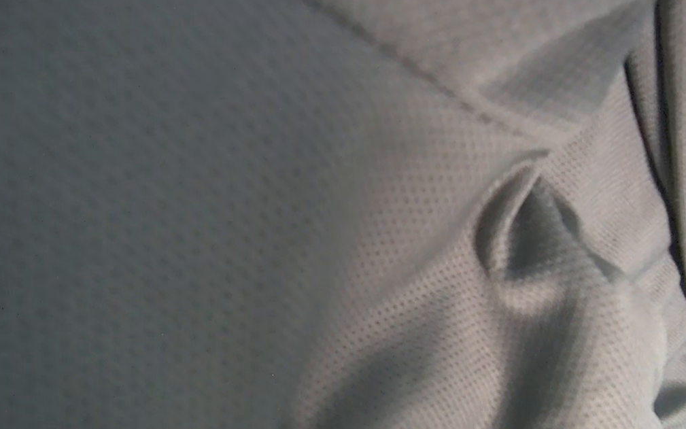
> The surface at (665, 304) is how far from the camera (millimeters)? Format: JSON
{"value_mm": 138}
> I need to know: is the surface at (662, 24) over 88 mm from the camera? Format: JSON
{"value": true}
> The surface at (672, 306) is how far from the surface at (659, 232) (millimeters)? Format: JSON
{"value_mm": 31}
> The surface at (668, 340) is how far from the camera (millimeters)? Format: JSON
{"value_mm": 149}
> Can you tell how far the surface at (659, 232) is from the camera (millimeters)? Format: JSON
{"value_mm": 128}
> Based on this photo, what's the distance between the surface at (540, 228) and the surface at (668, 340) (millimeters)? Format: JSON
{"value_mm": 103}
